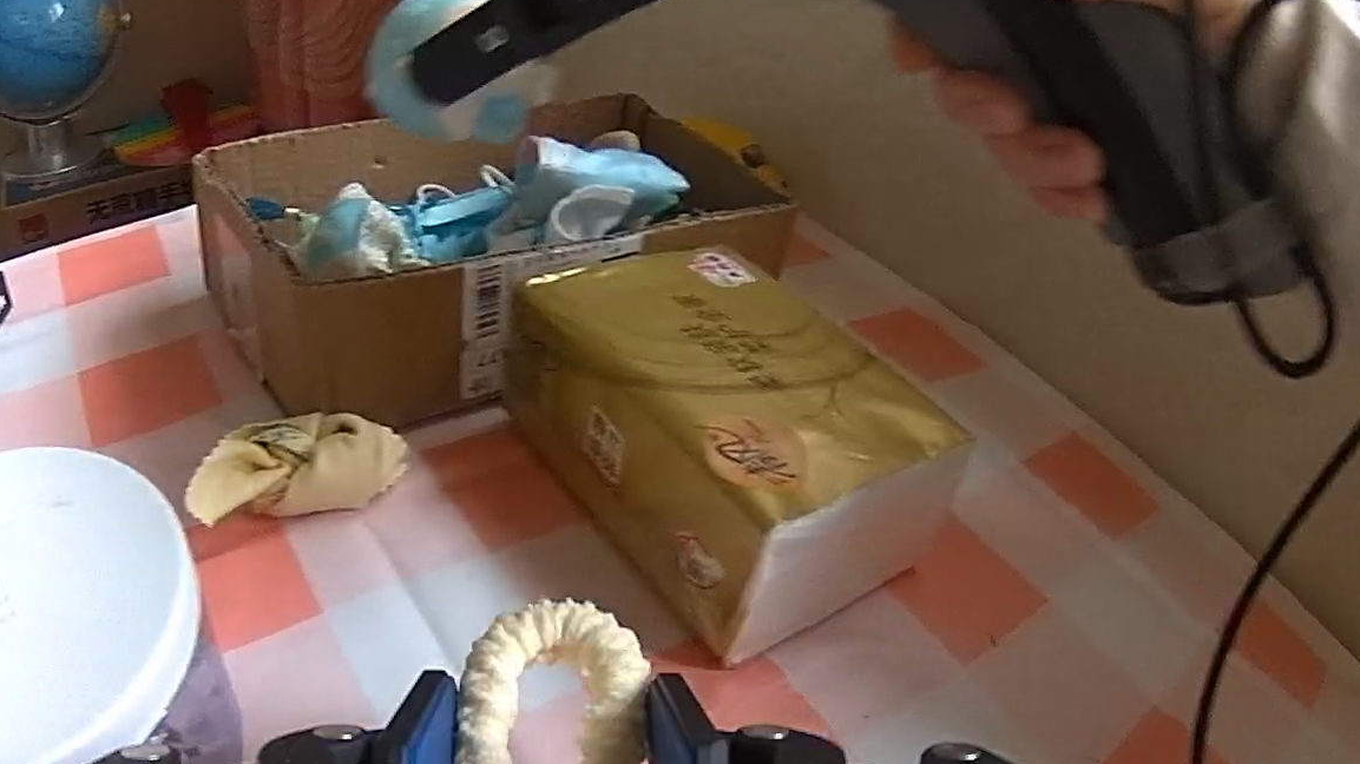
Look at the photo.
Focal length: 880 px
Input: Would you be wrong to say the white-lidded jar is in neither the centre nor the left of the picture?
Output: Yes
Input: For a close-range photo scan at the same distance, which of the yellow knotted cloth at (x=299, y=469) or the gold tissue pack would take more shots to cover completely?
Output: The gold tissue pack
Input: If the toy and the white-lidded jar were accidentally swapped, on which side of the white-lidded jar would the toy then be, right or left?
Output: Left
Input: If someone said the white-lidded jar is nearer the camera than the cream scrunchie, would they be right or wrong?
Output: Right
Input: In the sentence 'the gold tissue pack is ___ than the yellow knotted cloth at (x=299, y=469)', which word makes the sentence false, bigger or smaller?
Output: Smaller
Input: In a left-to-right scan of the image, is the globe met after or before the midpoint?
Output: Before
